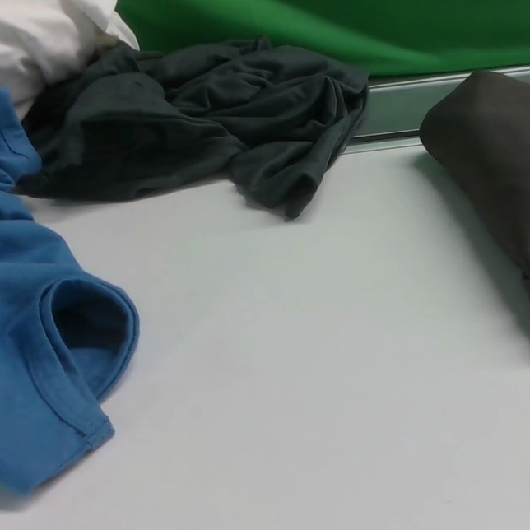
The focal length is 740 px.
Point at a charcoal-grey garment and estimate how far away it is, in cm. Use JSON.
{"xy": [244, 108], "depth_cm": 52.8}
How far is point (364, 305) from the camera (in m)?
0.396
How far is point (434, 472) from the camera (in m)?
0.303
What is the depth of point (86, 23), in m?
0.525
